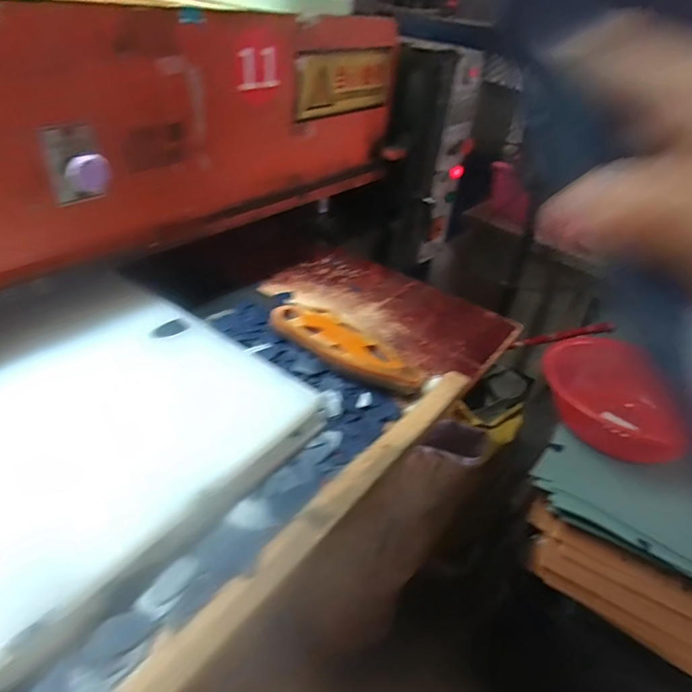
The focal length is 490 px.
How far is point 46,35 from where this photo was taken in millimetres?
499

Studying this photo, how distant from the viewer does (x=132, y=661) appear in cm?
39.0

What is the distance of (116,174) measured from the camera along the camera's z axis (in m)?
0.633

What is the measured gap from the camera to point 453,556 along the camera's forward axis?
1184 mm

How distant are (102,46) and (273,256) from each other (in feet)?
2.345

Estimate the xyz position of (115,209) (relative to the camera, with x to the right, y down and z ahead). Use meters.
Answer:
(-0.310, -0.184, 0.654)

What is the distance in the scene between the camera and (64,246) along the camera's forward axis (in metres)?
0.612

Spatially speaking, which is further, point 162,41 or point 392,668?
point 392,668

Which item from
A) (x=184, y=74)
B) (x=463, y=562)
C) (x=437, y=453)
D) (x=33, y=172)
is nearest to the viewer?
(x=33, y=172)

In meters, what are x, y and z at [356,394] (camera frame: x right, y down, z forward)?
(0.014, 0.065, 0.661)

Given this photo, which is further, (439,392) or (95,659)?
(439,392)

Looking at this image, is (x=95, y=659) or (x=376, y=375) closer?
(x=95, y=659)

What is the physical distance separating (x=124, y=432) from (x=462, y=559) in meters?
0.914

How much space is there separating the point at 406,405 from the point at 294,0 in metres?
0.646

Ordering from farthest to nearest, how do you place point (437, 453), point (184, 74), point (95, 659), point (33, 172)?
1. point (437, 453)
2. point (184, 74)
3. point (33, 172)
4. point (95, 659)

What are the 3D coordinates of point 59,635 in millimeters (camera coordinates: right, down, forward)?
(-224, 226, 380)

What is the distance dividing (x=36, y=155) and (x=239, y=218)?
37.4cm

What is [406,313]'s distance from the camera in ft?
2.934

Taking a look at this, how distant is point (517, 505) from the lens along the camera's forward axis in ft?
3.425

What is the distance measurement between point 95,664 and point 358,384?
0.397m

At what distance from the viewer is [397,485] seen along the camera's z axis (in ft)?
3.198

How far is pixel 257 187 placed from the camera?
865mm

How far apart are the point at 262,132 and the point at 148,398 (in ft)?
1.607
